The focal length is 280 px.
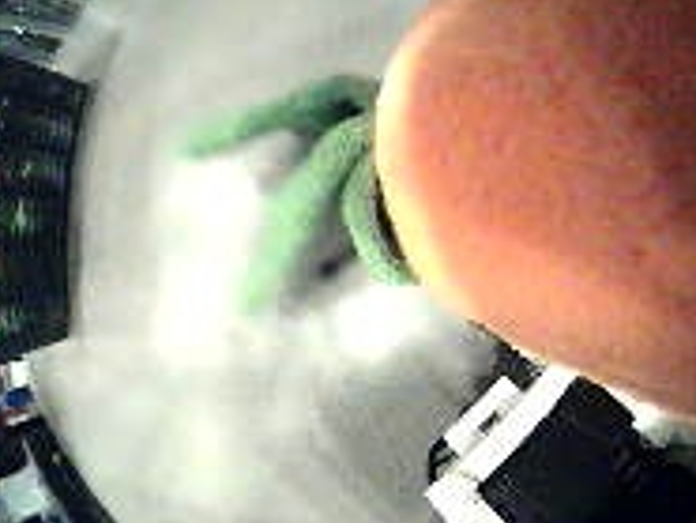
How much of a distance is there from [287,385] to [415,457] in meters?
0.052

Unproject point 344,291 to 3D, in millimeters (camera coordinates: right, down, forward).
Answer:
(-1, 9, 89)

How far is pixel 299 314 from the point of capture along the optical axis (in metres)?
0.094

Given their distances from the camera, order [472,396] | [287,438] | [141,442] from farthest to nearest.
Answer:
[141,442] > [287,438] > [472,396]

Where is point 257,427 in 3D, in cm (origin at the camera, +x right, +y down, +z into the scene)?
(-3.8, 6.7, 10.1)

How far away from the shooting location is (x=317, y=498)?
0.090 meters

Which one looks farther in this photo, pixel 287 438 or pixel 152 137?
pixel 152 137

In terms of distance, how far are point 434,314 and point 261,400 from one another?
0.246 feet

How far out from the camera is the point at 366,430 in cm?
8.4

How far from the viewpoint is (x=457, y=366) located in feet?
0.245

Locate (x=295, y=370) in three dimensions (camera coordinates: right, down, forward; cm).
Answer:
(-1.9, 3.8, 9.5)

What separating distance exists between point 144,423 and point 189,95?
0.192m

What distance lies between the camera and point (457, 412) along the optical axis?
0.073 meters

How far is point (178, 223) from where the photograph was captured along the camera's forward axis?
12.0 centimetres

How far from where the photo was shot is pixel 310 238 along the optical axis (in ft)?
0.307

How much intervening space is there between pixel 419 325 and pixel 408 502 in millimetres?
67

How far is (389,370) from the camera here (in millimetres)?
82

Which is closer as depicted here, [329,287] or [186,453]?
[329,287]

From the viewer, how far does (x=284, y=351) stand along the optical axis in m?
0.097

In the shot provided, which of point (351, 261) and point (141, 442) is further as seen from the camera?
point (141, 442)

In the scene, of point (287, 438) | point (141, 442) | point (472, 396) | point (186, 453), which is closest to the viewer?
point (472, 396)

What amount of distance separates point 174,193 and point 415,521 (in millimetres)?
173

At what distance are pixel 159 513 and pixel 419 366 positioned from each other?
258 mm
